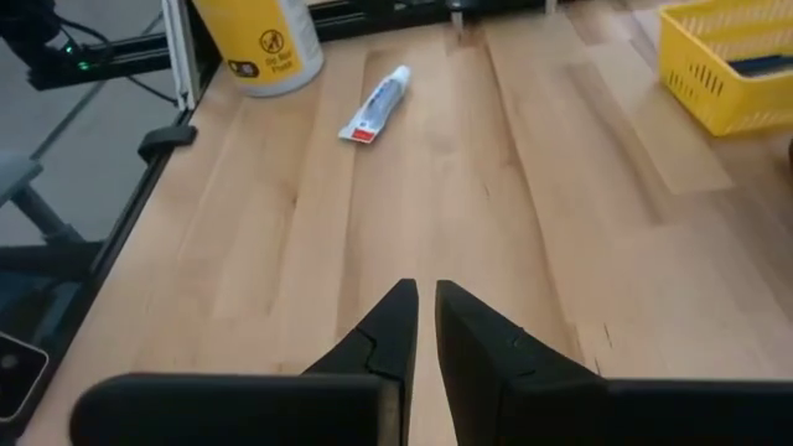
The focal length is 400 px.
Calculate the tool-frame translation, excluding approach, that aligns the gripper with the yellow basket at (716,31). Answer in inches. right by 10.3, up by 3.6
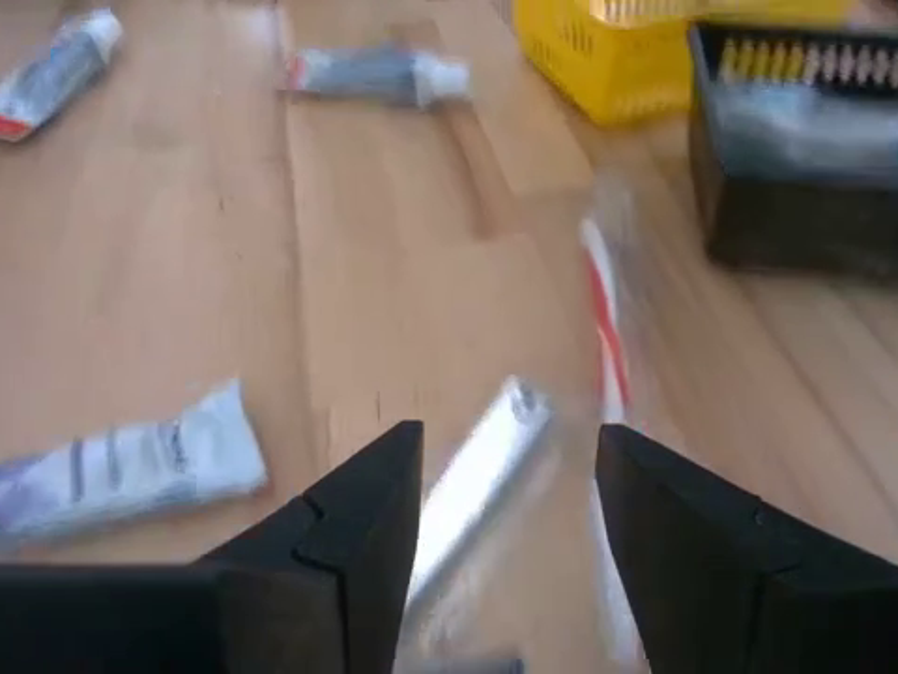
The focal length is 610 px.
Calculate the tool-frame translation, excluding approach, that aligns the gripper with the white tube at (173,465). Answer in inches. left by 3.6, down by 1.4
